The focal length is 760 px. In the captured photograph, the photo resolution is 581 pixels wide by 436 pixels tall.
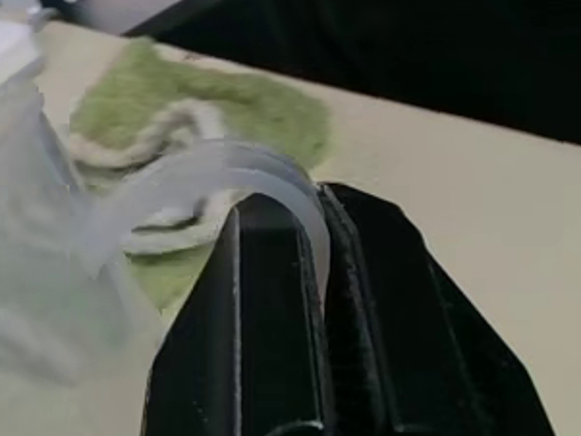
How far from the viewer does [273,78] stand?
33.8cm

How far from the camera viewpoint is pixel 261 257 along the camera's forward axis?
7.5 cm

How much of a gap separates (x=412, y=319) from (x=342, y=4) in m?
0.312

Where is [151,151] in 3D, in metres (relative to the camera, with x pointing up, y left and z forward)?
(0.026, 0.055, 0.297)

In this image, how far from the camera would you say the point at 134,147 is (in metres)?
0.302

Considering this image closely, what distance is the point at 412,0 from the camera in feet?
1.084

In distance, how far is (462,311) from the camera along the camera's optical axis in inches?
2.86

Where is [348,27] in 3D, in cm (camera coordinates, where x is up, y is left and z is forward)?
(9.2, -2.8, 37.1)

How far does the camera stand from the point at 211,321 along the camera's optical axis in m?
0.069

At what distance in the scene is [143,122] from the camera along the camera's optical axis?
1.050ft

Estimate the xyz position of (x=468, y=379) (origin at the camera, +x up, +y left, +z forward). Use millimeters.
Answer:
(-13, -14, 67)

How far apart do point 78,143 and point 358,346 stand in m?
0.264

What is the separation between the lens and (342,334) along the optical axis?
73mm

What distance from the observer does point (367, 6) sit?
0.351 m
